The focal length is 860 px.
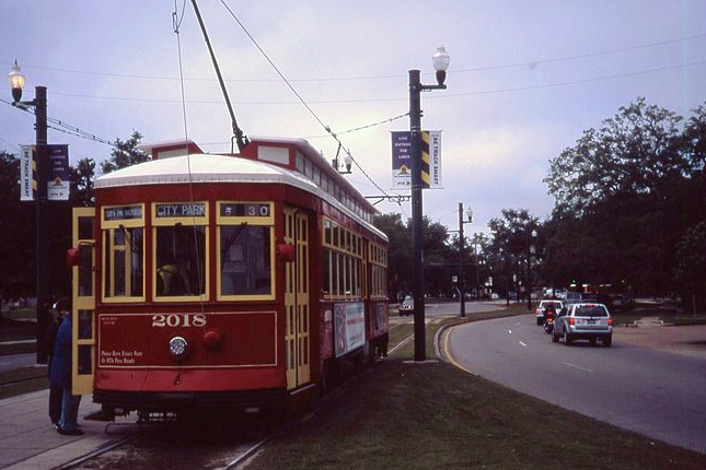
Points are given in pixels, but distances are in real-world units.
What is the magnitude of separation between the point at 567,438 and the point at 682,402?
5.77 metres

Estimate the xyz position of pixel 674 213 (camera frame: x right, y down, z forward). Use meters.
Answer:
(23.48, -1.56, 62.96)

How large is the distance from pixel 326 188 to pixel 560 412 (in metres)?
5.88

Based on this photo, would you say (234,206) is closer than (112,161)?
Yes

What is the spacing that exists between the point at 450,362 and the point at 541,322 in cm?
2874

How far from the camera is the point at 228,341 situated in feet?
32.9

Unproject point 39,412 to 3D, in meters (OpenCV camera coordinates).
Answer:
(-4.80, 2.73, 13.03)

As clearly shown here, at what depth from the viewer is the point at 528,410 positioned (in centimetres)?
1250

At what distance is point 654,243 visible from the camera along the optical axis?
6273cm

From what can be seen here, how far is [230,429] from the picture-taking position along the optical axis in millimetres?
11243

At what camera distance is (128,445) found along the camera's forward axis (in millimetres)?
10138

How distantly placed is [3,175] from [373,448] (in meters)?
48.9

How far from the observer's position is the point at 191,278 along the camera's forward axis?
10212 millimetres

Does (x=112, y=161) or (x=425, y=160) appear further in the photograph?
(x=112, y=161)

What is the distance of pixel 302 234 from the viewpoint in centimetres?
1160

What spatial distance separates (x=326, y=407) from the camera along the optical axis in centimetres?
1314

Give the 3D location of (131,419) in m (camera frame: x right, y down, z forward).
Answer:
(-3.27, 2.72, 12.57)

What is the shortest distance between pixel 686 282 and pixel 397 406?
3287 centimetres

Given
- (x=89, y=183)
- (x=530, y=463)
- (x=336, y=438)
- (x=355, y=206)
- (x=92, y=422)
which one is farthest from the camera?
(x=89, y=183)

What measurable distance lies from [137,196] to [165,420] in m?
2.85

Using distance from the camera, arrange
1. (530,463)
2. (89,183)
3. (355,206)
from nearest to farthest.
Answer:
(530,463) < (355,206) < (89,183)

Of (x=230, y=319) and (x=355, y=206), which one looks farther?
(x=355, y=206)

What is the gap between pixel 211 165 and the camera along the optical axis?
10624mm
